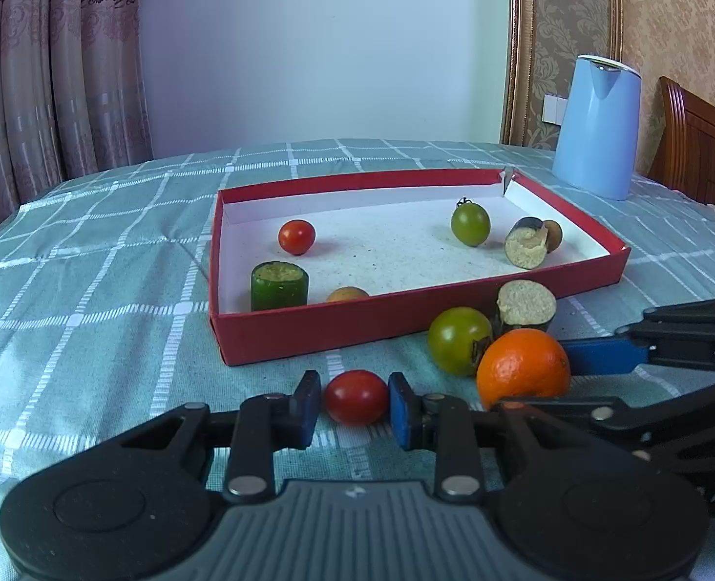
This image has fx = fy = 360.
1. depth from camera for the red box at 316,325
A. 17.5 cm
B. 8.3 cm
A
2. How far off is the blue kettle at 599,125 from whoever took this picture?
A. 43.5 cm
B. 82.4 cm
A
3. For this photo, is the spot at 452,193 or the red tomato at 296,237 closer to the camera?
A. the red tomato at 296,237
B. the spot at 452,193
A
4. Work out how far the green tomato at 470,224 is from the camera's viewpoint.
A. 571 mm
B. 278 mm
B
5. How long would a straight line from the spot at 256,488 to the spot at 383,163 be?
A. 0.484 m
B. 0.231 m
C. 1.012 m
A
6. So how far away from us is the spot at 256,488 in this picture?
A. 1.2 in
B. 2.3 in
B
